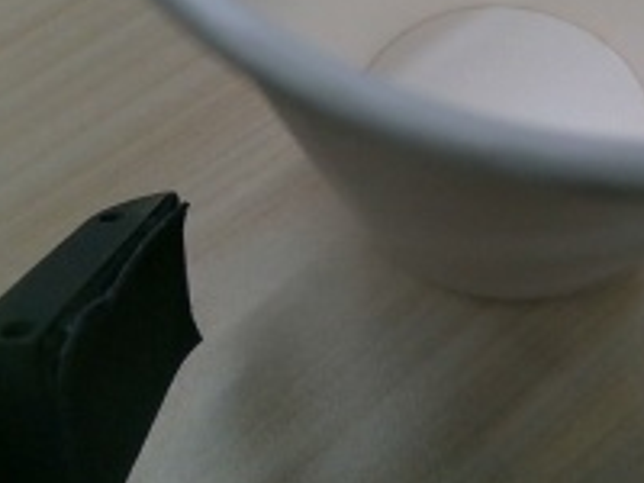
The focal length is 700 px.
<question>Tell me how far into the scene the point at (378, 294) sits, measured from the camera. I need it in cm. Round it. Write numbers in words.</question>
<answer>thirteen centimetres</answer>
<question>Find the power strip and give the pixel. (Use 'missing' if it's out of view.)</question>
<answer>missing</answer>
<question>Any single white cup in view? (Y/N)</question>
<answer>Y</answer>
